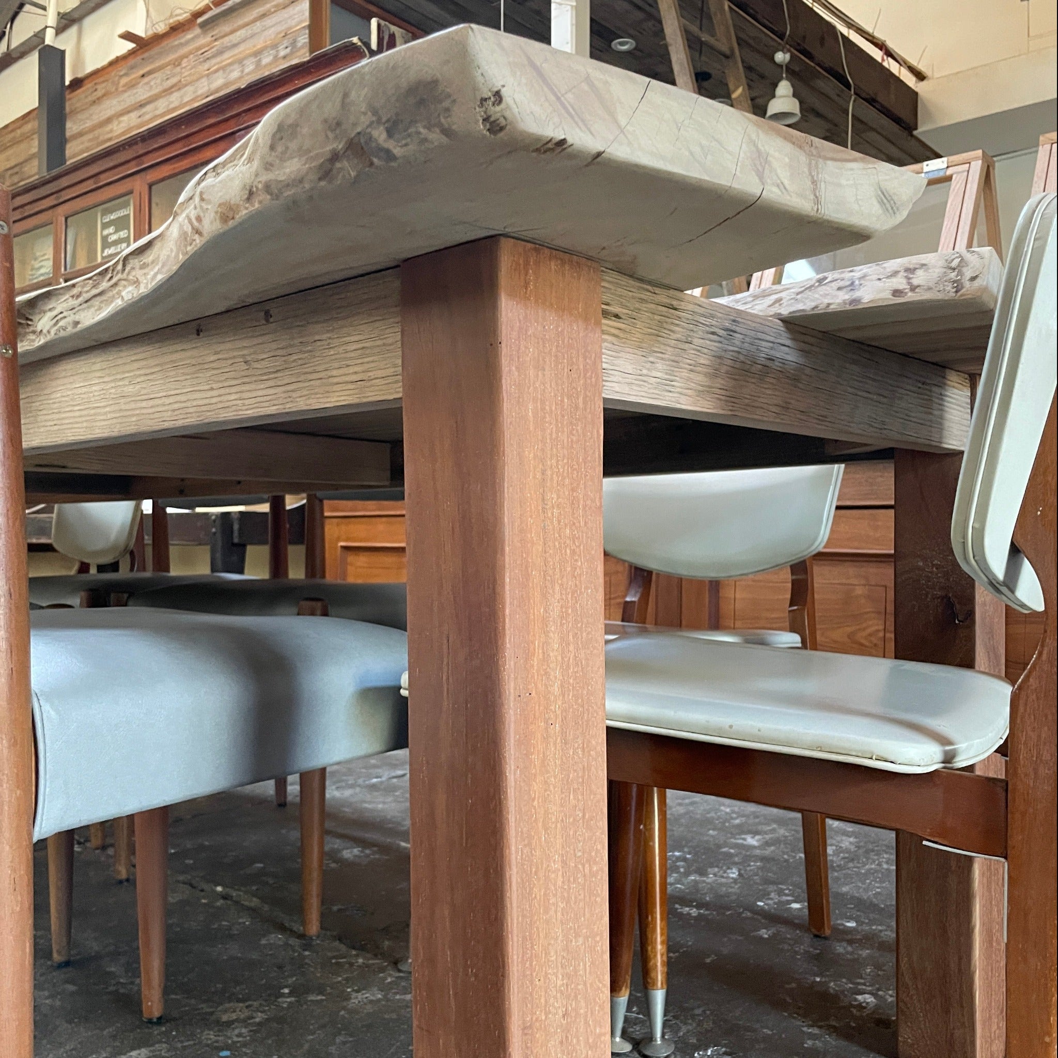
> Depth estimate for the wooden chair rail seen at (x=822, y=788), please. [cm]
It's 104.4 cm away.
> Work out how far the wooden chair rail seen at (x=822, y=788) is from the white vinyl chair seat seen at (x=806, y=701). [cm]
Estimated: 7.9 cm.
